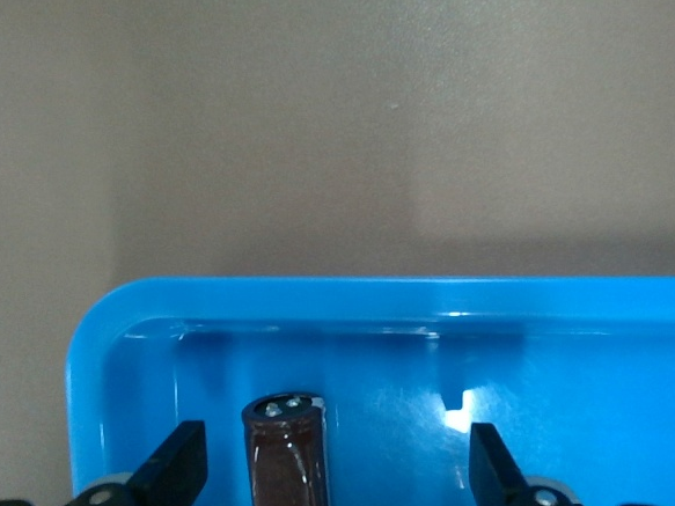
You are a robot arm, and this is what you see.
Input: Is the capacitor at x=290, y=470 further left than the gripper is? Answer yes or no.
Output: yes
